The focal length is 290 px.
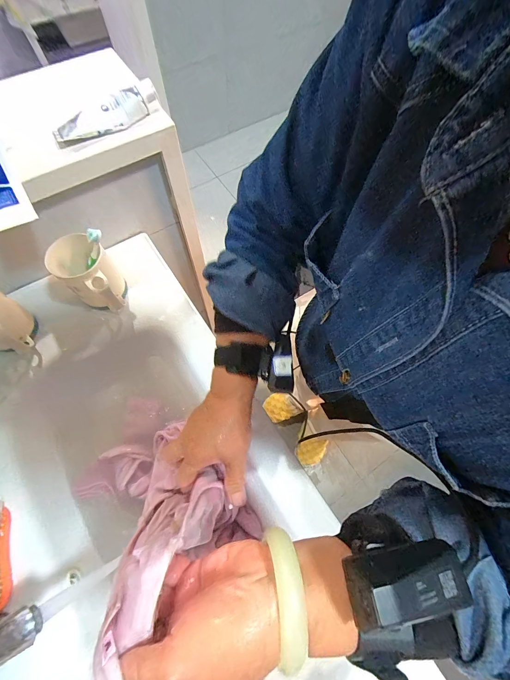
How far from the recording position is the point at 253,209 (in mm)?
303

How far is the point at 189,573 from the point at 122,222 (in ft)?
1.768

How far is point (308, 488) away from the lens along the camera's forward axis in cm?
40.3

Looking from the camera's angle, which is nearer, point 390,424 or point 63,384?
point 390,424

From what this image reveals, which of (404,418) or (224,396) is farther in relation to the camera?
(224,396)

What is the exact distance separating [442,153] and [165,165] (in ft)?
1.544

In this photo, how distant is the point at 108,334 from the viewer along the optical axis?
1.632ft

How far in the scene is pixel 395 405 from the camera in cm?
23.8

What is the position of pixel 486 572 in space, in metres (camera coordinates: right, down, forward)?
(0.148, 0.148, 0.182)

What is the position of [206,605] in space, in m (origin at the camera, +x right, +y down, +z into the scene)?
(-0.029, 0.156, 0.168)

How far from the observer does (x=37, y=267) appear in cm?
50.1

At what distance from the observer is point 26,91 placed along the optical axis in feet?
1.548

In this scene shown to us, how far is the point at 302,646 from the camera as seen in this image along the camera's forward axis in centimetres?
16.3

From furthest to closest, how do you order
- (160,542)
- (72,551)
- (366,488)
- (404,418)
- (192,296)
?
(366,488)
(192,296)
(72,551)
(404,418)
(160,542)

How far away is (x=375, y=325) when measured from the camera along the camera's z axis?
0.221m

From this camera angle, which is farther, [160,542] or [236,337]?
[236,337]

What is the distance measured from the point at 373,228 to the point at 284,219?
0.358ft

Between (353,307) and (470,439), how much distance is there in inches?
4.81

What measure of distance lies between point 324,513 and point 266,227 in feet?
1.209

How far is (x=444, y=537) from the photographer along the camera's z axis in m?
0.204

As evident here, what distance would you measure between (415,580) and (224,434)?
20.2 centimetres

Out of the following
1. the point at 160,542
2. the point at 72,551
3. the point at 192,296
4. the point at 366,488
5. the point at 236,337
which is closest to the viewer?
the point at 160,542

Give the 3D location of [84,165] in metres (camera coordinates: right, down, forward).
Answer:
(-0.234, -0.241, 0.394)
